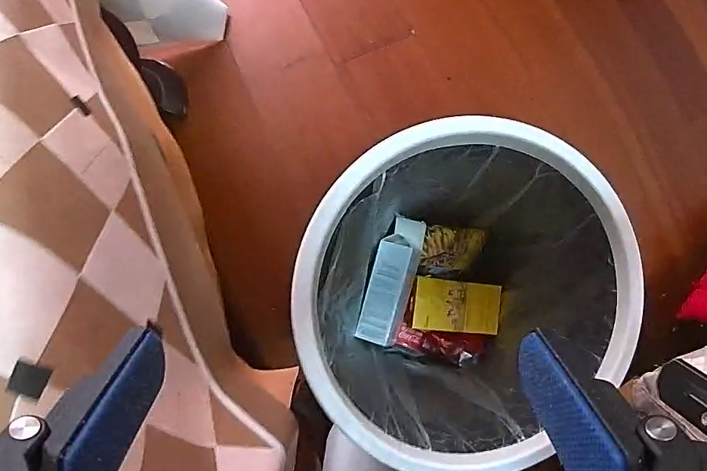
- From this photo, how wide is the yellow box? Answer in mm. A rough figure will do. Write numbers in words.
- Fifty-two millimetres.
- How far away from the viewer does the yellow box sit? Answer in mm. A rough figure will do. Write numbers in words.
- Four hundred sixty-nine millimetres.
